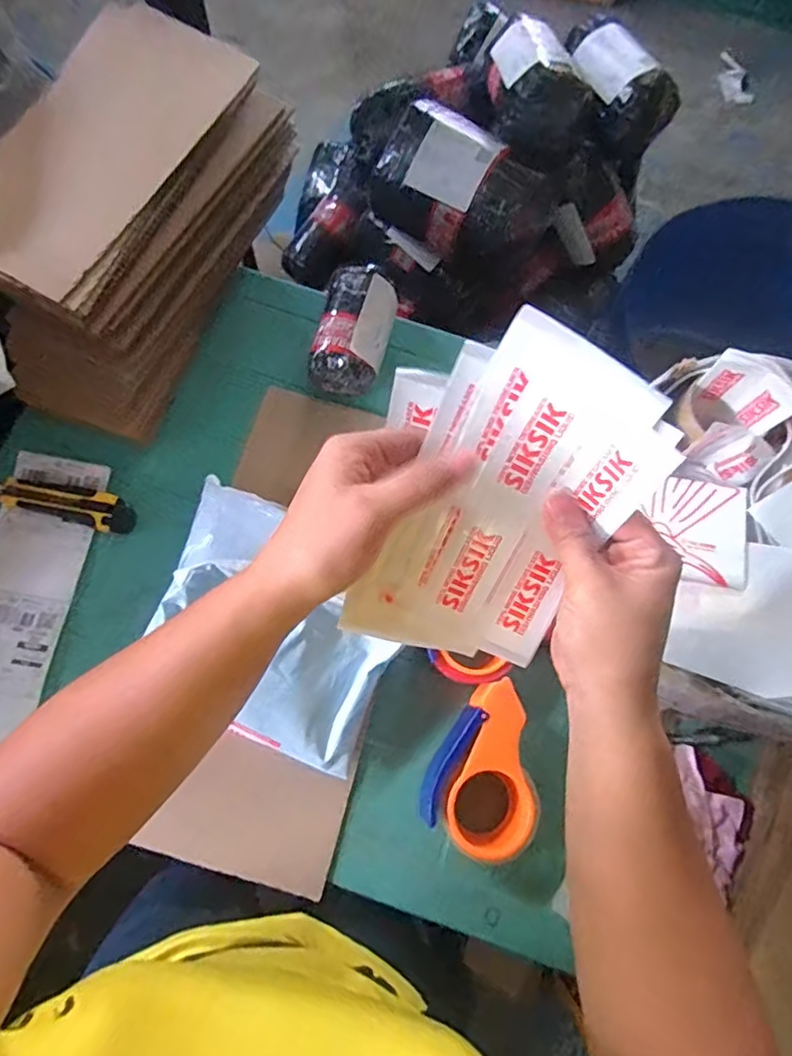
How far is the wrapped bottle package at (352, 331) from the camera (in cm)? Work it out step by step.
Endpoints: (373, 264), (333, 397)
Actual size ≈ 15.6 cm
Size in pixels = √((373 − 333)² + (397 − 264)²) = 139 px
Focal length ≈ 580 px
Depth = focal length × actual size / size in pixels = 580 × 15.6 / 139 = 65.1 cm
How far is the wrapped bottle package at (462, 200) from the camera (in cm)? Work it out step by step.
Endpoints: (386, 143), (536, 242)
Actual size ≈ 24.4 cm
Size in pixels = √((536 − 386)² + (242 − 143)²) = 180 px
Depth = focal length × actual size / size in pixels = 580 × 24.4 / 180 = 78.6 cm
